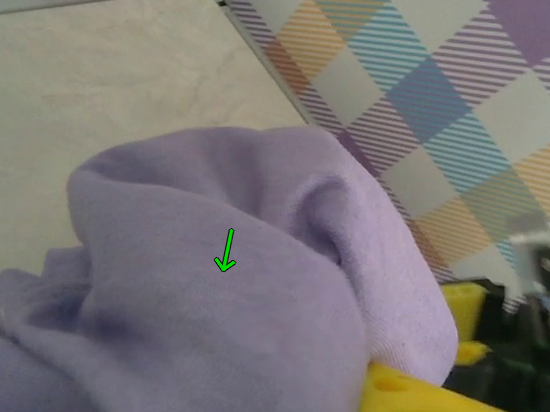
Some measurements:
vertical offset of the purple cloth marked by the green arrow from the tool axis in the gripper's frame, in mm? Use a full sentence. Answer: The end-effector-frame vertical offset from the gripper line to the purple cloth marked by the green arrow comes out to 34 mm up.
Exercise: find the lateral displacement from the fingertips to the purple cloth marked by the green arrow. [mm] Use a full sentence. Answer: Seen from the wrist camera, the purple cloth marked by the green arrow is offset from the fingertips by 17 mm left.
